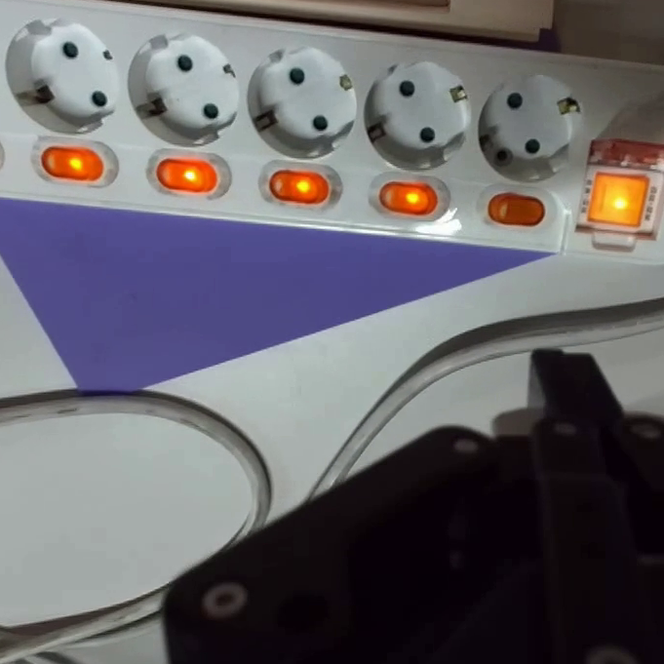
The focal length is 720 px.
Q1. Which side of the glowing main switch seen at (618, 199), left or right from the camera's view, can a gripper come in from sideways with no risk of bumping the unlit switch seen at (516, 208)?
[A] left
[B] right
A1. B

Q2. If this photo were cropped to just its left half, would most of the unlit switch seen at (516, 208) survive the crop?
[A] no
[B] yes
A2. A

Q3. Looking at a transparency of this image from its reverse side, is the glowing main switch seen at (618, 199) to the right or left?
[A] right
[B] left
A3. B

